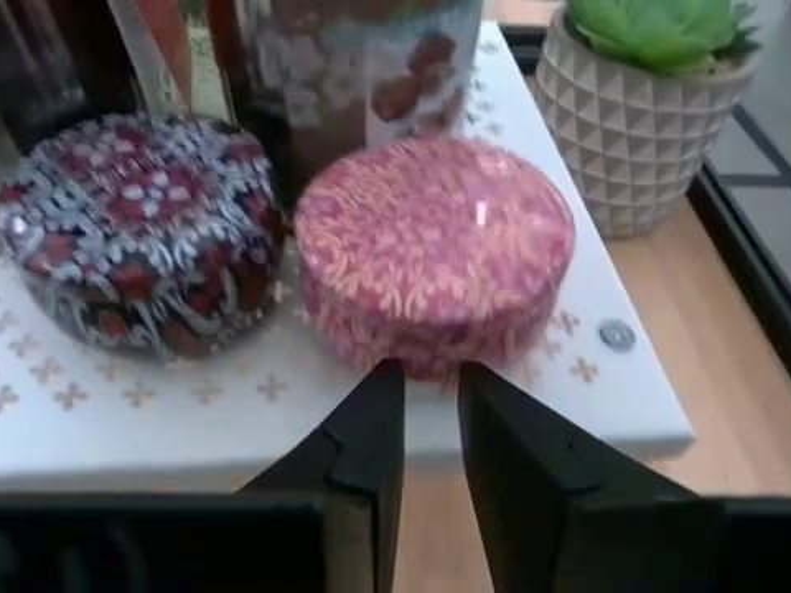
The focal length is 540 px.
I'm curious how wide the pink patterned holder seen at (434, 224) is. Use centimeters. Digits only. 5.9
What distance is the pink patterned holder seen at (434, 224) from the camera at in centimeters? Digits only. 11.6
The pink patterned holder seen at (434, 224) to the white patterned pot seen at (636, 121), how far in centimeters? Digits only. 27.0
